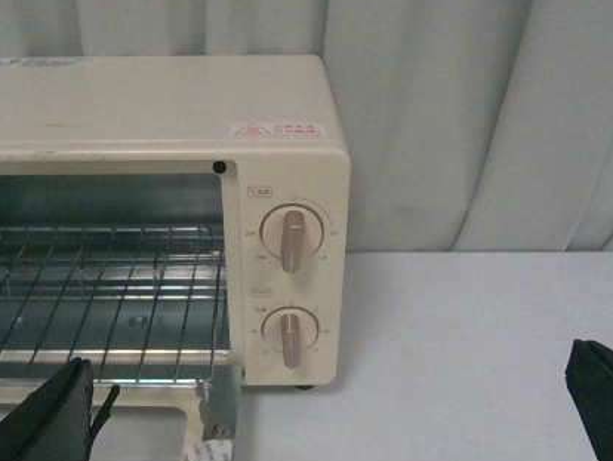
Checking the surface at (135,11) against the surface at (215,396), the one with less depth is the surface at (215,396).
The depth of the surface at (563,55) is 480 millimetres.
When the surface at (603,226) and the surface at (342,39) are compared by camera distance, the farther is the surface at (603,226).
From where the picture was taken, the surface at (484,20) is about 490 millimetres away.
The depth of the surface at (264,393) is 445 millimetres.
